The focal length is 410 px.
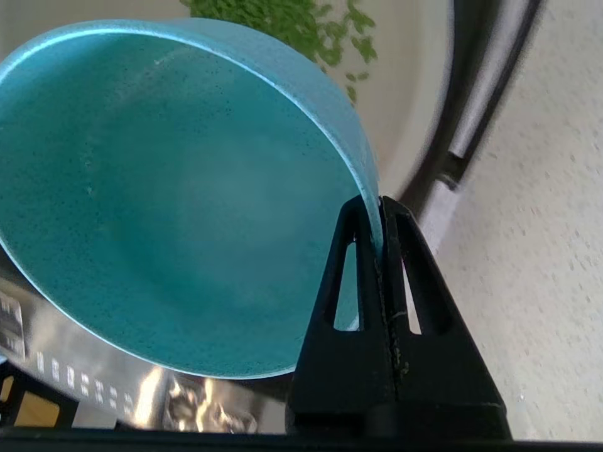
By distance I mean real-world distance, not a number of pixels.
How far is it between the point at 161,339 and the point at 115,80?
10.0cm

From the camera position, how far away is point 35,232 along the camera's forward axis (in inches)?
6.08

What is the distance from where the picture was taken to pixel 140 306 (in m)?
0.175

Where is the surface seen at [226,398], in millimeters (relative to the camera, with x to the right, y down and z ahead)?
(-43, 101, 240)

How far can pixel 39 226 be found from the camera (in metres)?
0.156

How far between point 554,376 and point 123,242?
38.9cm

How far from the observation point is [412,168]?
0.612ft

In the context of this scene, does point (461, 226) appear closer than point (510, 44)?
No

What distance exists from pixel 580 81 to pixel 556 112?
2.8 cm

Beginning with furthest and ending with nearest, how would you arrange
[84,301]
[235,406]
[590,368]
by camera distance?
[590,368] → [235,406] → [84,301]

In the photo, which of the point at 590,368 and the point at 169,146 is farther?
the point at 590,368

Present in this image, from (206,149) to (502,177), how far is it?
26.6 centimetres

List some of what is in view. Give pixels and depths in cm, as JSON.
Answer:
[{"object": "blue bowl", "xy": [153, 200], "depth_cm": 17.9}]

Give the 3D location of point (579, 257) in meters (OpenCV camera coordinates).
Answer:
(0.242, 0.028, 0.330)

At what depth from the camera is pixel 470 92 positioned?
0.185 metres

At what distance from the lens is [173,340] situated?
0.560 ft

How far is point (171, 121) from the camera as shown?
0.162 metres

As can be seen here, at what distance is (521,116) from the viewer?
316mm
